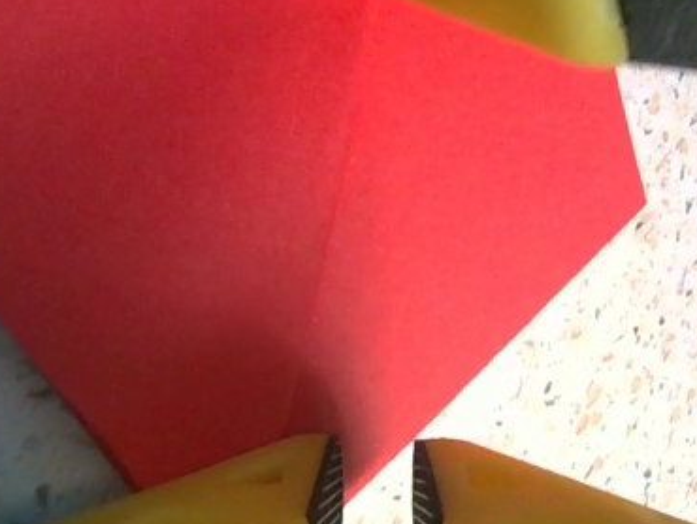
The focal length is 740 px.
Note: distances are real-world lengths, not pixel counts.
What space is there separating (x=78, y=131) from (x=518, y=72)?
2.44 inches

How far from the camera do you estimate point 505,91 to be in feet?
0.335

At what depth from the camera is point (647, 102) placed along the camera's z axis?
123mm

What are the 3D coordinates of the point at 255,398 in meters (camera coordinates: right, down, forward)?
(-0.011, 0.016, 0.088)

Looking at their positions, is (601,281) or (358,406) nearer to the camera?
(358,406)

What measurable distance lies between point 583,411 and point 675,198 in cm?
4.3

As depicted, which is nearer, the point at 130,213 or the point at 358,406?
the point at 130,213

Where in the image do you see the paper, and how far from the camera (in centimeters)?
(140, 93), 7.2 centimeters

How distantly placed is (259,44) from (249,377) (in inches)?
1.50

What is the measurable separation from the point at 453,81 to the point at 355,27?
18mm

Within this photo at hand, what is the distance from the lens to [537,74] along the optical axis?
0.105m

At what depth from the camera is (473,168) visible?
0.333 ft

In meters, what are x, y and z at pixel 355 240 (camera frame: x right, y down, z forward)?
(0.001, -0.003, 0.092)

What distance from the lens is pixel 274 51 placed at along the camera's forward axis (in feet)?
0.261

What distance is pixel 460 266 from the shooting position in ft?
0.341

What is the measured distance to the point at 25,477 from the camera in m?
0.075

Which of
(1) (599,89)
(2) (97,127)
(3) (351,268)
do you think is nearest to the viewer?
(2) (97,127)

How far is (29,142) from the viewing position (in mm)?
67
